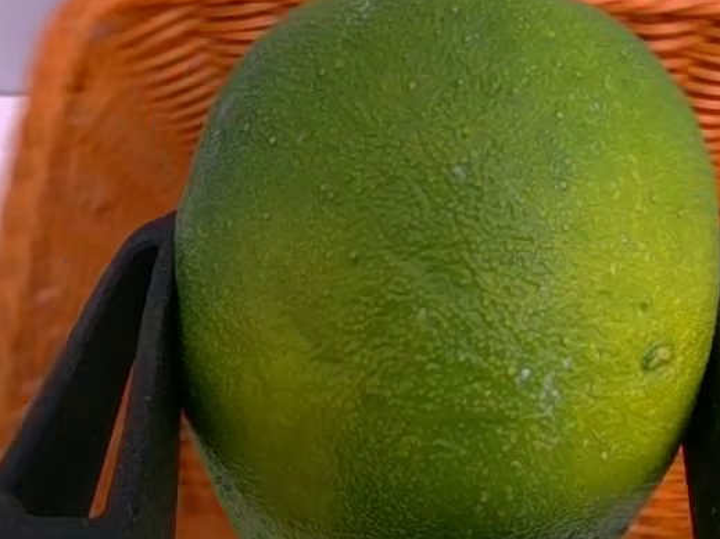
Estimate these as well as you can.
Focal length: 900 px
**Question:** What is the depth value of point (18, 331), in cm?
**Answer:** 23.2

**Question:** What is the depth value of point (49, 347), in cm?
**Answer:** 24.2

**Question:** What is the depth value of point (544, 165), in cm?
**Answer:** 8.8

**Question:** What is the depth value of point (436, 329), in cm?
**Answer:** 8.5

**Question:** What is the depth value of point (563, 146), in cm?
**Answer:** 8.9

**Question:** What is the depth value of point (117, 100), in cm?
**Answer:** 27.7

